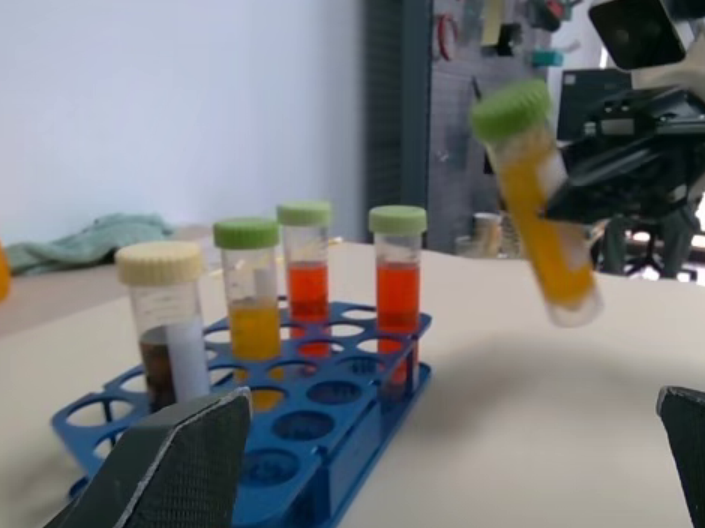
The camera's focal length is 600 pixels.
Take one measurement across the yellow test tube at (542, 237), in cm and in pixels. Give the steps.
True span ≈ 13.7 cm
Edge pixels: (505, 87), (565, 326)
Span in pixels = √((565 − 505)² + (326 − 87)²) = 246 px
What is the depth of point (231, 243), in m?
0.297
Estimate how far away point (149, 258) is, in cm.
23.1
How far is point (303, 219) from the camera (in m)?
0.362
